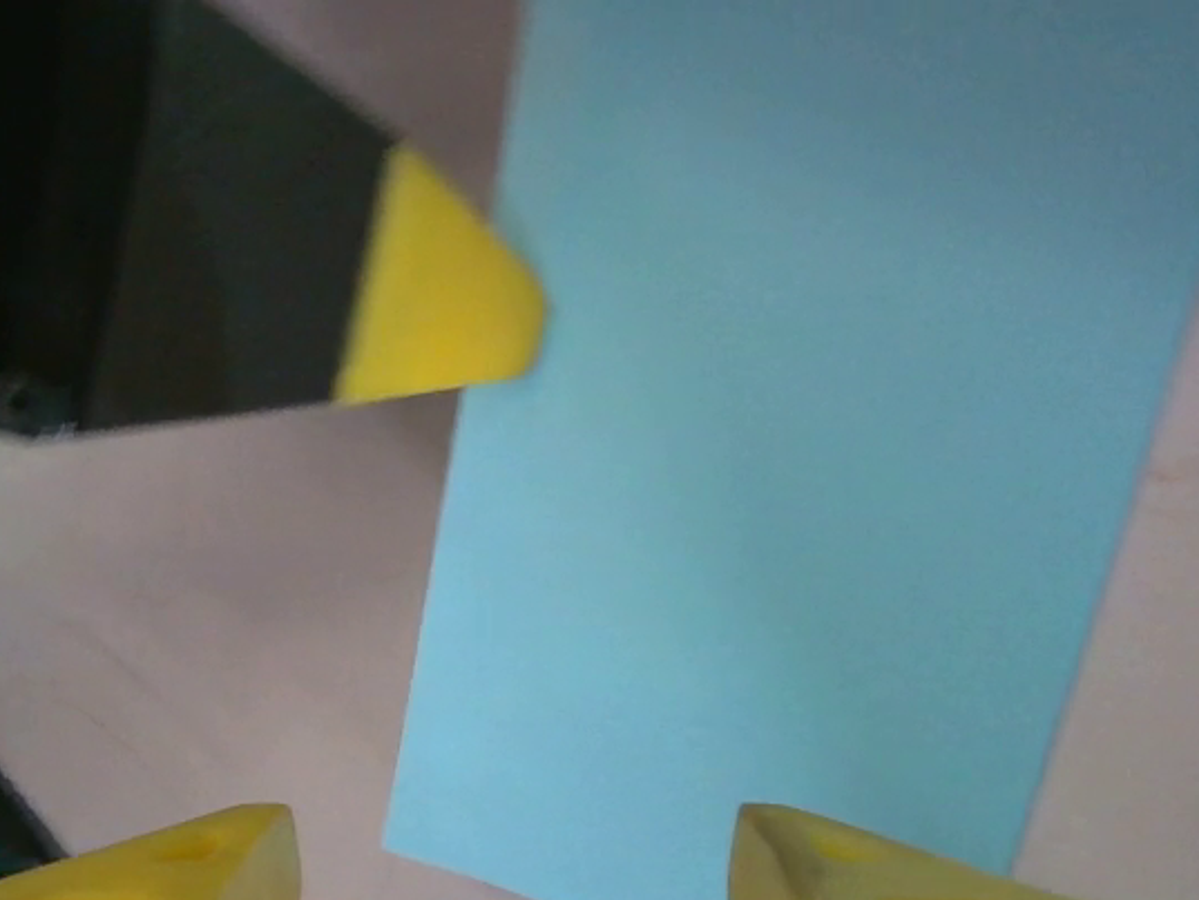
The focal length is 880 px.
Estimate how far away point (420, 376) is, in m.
0.132
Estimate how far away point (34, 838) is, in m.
0.330
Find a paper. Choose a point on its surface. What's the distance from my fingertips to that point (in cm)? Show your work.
Where the fingertips would meet: at (514, 849), depth ~ 9.4 cm
Paper: at (782, 534), depth ~ 14.8 cm
Ahead = object depth - fingertip depth = 14.8 - 9.4 = 5.4 cm
Right of the fingertips ~ 4.6 cm
Down from the fingertips ~ -3.4 cm
Straight-line distance = sqrt(ahead**2 + right**2 + down**2) = sqrt(5.4**2 + 4.6**2 + (-3.4)**2) = 7.9 cm
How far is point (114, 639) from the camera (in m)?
0.294
